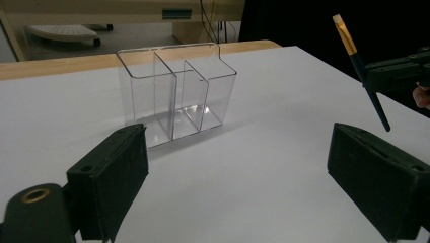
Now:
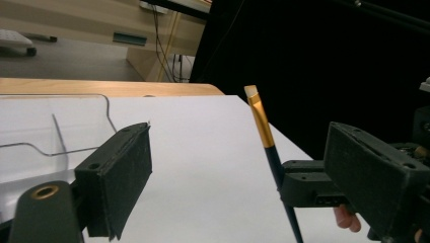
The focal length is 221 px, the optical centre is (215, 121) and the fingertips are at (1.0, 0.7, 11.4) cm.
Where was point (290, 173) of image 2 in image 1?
[371, 69]
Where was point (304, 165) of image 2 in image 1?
[382, 63]
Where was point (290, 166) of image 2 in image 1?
[371, 66]
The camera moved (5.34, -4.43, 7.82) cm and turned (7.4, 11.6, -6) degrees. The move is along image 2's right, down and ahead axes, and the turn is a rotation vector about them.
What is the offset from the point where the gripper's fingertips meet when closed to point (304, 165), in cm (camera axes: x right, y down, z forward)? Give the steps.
Same point in image 1: (382, 63)
Lens distortion: small
With the camera's turn undone = (382, 63) rotated by (-7.4, -11.6, 6) degrees = (321, 111)
Disparity in y = 111 - 165 = -54 px
Pixels from centre = 111 - 121 = -10 px
Depth = (focal length * move down - pixels from centre * move ahead) / disparity = (221 * (-4.43) - (-10) * 7.82) / (-54) = (-979.03 - (-78.2)) / (-54) = -900.83 / (-54) = 16.7 cm
Right of the camera = (x - centre x) * depth / focal length = (304 - 215) * 16.7 / 221 = 6.7 cm
Down from the camera = (y - centre y) * depth / focal length = (165 - 121) * 16.7 / 221 = 3.3 cm
Offset = (right, down, depth) - fingertips = (6.7, 3.3, 16.7) - (1.0, 0.7, 11.4) = (5.7, 2.6, 5.3) cm
Between the fingers? no
